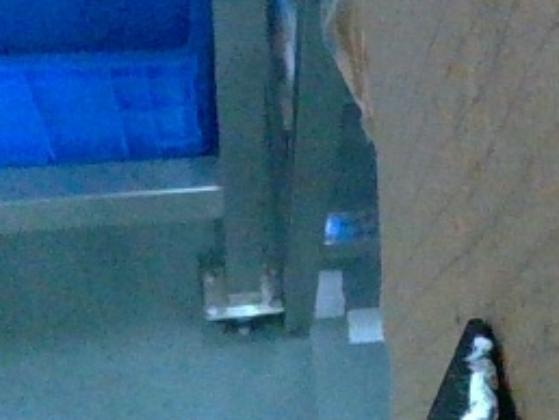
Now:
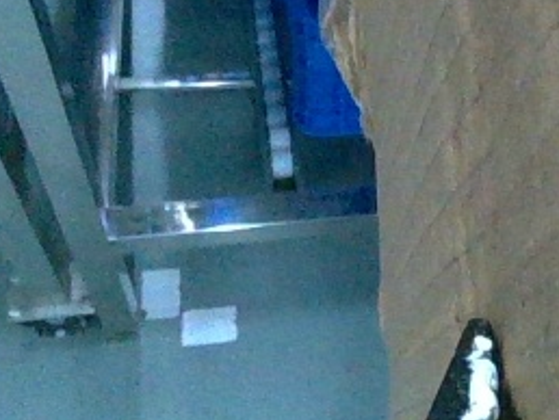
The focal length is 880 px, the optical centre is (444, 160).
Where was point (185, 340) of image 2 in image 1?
[351, 338]
